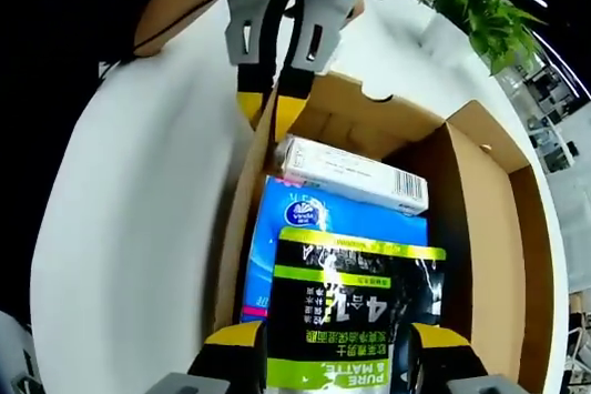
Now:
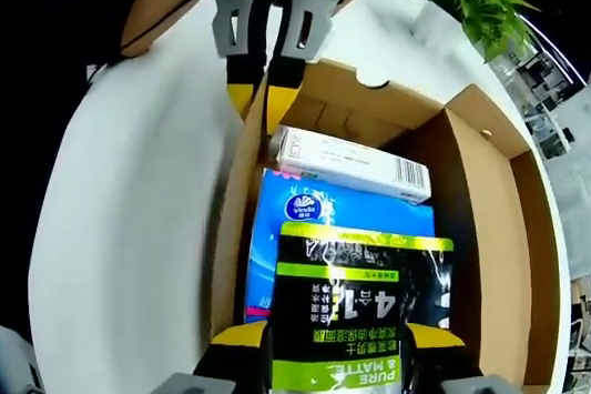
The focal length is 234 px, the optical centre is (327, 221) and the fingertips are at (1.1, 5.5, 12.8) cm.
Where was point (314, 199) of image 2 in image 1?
[312, 206]
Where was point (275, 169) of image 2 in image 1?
[278, 176]
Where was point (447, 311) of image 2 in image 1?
[438, 318]
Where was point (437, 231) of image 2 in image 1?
[430, 241]
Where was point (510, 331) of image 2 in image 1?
[502, 341]
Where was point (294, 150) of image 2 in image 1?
[298, 159]
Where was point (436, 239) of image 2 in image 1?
[428, 248]
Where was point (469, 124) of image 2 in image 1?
[470, 138]
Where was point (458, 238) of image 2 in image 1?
[452, 248]
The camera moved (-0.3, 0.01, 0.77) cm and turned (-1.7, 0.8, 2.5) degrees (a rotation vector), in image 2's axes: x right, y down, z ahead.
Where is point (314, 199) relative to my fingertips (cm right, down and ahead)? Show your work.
Same point in image 1: (312, 206)
Lens distortion: small
Without the rotation = (312, 206) rotated by (1.7, -0.8, -2.5) degrees = (308, 200)
Shift in x = 308 - 314 = -6 px, too small to triangulate
Depth by eye: about 14.1 cm
Right of the camera = (x - centre x) * depth / focal length = (314 - 327) * 14.1 / 234 = -0.8 cm
Down from the camera = (y - centre y) * depth / focal length = (199 - 221) * 14.1 / 234 = -1.3 cm
From the fingertips = (right, down, depth) - fingertips = (-0.8, -1.3, 14.1) - (1.1, 5.5, 12.8) = (-1.9, -6.8, 1.3) cm
Would the fingertips close on that exact spot? no
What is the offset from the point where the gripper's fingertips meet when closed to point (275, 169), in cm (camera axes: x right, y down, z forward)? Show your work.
Same point in image 1: (278, 176)
Lens distortion: small
Without the rotation = (278, 176) rotated by (1.7, -0.8, -2.5) degrees = (272, 171)
Shift in x = 272 - 275 = -3 px, too small to triangulate
Depth by eye: about 14.4 cm
Right of the camera = (x - centre x) * depth / focal length = (275 - 327) * 14.4 / 234 = -3.2 cm
Down from the camera = (y - centre y) * depth / focal length = (169 - 221) * 14.4 / 234 = -3.2 cm
From the fingertips = (right, down, depth) - fingertips = (-3.2, -3.2, 14.4) - (1.1, 5.5, 12.8) = (-4.3, -8.7, 1.6) cm
Would the fingertips close on that exact spot? no
